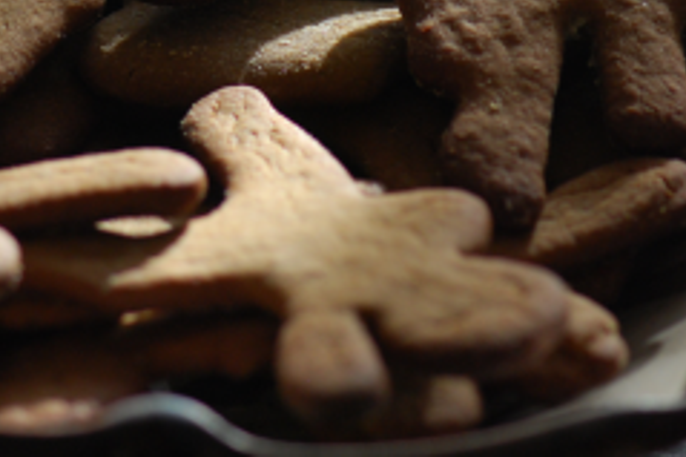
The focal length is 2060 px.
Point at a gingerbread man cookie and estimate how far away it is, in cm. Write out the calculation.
Position in the image: (320, 265)
Opposite edges: (33, 242), (561, 323)
Size in the image = √((561 − 33)² + (323 − 242)²) = 534 px
True size ≈ 7.5 cm
Distance from the camera = focal length × true size / size in the image = 2060 × 7.5 / 534 = 28.9 cm
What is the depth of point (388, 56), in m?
0.329
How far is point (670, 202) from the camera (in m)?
0.304
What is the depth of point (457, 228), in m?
0.292
